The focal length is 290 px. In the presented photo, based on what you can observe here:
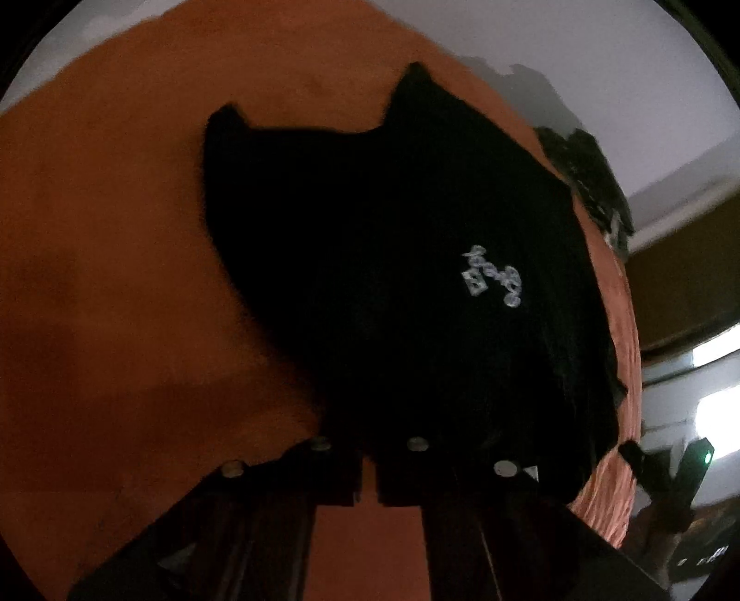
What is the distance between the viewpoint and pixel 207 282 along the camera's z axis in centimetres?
14.2

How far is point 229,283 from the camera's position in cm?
14.9

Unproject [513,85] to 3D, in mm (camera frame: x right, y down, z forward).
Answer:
(520, -816, 692)

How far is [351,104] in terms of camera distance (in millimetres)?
253

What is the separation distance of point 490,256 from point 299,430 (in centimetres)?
22.0

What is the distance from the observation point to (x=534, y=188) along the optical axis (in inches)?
15.91

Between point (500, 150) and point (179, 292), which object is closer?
point (179, 292)

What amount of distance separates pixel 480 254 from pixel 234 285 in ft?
0.667

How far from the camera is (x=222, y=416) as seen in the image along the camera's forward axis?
0.127 m

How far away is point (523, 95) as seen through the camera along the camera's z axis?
710mm

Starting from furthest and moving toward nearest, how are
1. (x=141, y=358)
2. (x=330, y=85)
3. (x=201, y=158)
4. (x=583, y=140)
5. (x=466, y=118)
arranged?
(x=583, y=140), (x=466, y=118), (x=330, y=85), (x=201, y=158), (x=141, y=358)

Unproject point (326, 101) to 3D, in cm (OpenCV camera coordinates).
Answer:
(-4.5, -22.0, 23.8)

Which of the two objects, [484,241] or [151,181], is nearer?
[151,181]

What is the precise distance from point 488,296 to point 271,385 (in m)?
0.183

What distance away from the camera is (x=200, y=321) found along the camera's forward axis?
0.442 feet

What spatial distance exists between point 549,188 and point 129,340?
25.95 inches

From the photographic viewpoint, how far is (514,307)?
24.5 centimetres
